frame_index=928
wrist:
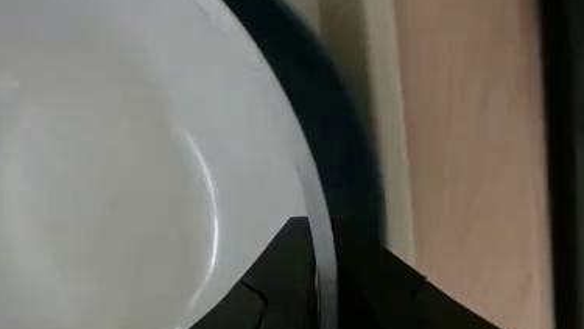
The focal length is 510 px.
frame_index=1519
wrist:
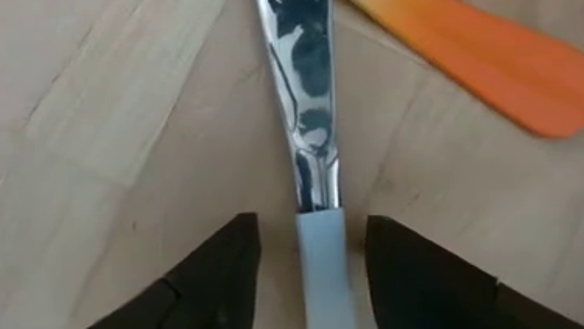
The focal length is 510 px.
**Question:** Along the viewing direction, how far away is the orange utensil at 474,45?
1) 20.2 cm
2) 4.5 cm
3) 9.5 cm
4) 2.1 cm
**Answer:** 3

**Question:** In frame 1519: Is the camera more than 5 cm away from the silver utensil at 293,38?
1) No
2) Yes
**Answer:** 2

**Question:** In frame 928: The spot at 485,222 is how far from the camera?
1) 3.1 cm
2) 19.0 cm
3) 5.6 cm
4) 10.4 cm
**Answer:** 2

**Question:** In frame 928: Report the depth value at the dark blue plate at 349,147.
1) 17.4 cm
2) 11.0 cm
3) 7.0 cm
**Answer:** 1

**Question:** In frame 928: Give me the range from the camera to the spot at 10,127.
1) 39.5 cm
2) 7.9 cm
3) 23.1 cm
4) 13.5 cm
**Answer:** 4

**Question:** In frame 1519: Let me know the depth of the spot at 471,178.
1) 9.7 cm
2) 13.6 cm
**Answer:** 1

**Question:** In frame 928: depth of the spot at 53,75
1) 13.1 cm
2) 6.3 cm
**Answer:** 1

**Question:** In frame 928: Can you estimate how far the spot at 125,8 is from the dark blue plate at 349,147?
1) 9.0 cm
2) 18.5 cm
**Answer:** 1

